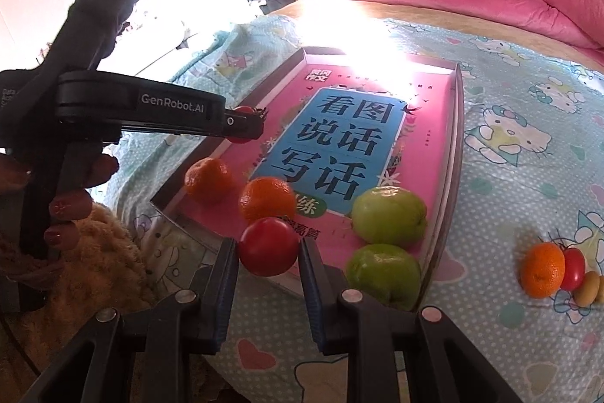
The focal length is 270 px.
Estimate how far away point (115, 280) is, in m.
0.17
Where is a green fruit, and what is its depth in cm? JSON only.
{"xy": [387, 214], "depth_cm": 14.2}
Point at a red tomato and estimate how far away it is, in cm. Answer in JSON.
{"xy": [268, 245], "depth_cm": 10.7}
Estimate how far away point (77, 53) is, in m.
0.08
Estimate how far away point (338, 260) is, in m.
0.17
